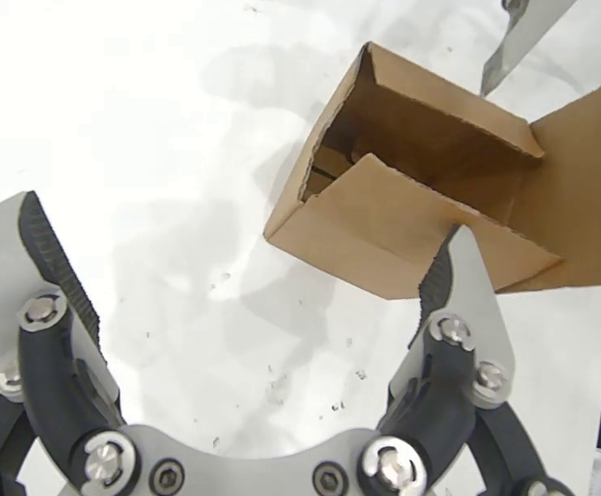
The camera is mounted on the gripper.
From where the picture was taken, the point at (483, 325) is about 0.10 m away.
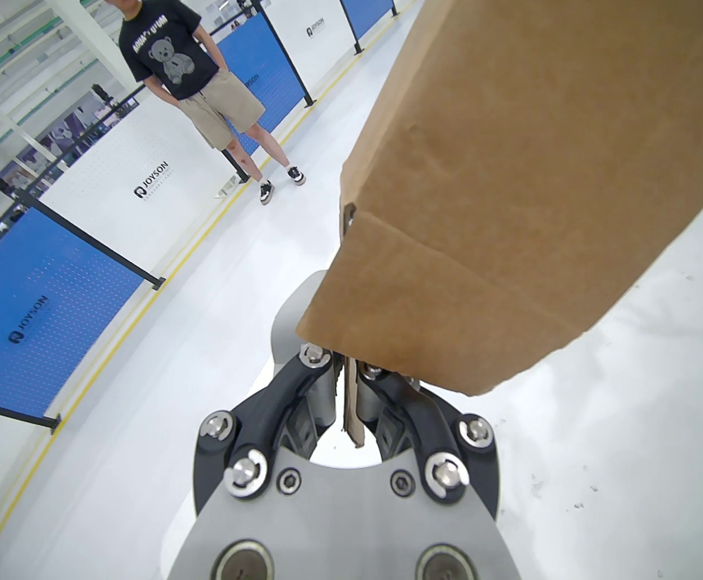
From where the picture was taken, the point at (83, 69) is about 2.89 m away.
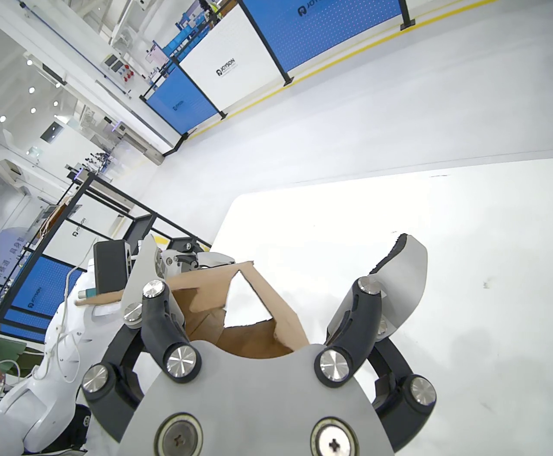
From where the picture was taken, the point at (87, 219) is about 3.90 m away.
